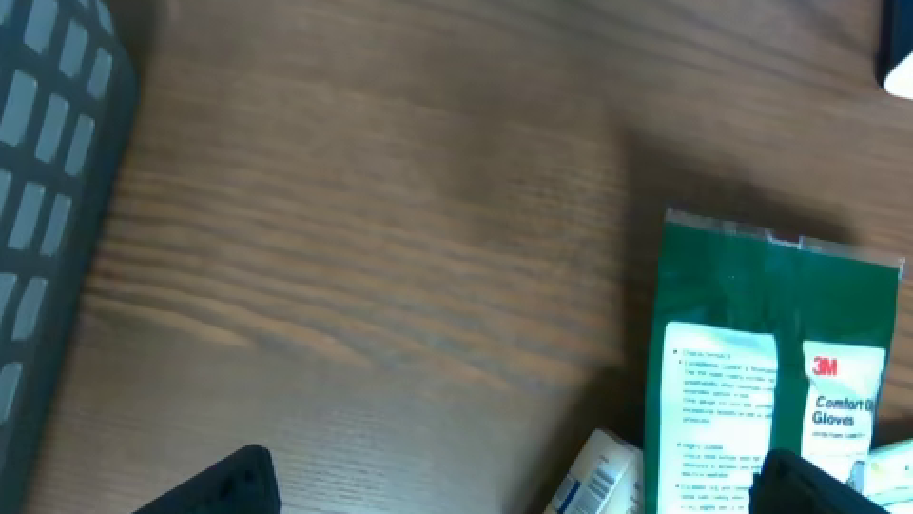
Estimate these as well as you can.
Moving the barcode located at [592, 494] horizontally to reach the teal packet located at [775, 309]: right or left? Right.
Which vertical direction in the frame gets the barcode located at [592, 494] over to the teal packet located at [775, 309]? Up.
